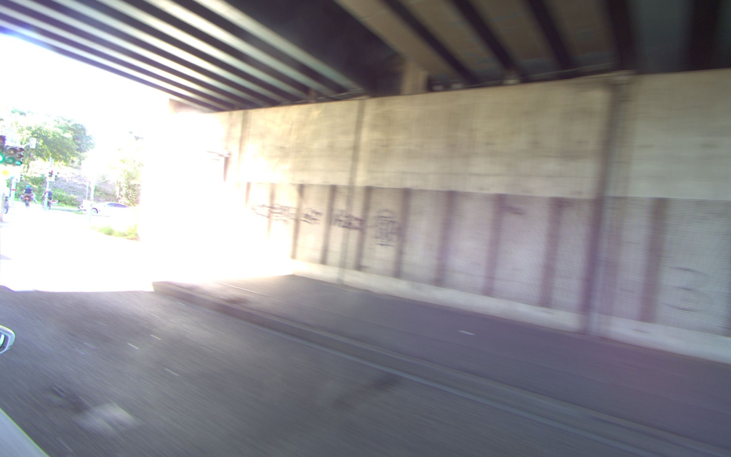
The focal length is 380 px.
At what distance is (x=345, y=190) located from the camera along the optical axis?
31.4 feet

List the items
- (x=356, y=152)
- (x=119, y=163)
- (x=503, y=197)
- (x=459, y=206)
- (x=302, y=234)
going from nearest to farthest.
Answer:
(x=503, y=197)
(x=459, y=206)
(x=356, y=152)
(x=302, y=234)
(x=119, y=163)

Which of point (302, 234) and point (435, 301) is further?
point (302, 234)

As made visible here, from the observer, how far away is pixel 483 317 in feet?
24.4

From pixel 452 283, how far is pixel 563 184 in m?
2.84

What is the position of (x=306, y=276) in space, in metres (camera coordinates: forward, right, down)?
(10.04, -1.62, 0.97)

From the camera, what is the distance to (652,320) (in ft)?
20.4

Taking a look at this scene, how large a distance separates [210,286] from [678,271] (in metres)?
8.30

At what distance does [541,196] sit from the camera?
721 centimetres

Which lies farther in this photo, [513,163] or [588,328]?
[513,163]

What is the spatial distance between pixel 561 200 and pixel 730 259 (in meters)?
2.53

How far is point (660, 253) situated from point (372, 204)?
5.63m

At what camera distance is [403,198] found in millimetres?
8684

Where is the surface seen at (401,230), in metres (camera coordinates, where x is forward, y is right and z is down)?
(8.62, 0.80, -0.18)

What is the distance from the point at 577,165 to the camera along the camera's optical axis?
6.93 metres

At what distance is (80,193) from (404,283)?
2343 inches

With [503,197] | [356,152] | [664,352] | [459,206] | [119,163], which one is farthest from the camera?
[119,163]

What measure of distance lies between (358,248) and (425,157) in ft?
8.63

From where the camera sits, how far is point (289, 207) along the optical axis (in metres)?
10.5

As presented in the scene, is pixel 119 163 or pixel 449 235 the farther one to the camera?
pixel 119 163

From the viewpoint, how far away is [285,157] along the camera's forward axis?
10673 mm

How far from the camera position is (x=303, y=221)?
10174mm

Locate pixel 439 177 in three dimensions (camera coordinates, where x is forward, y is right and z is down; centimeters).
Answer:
(828, 159, -130)
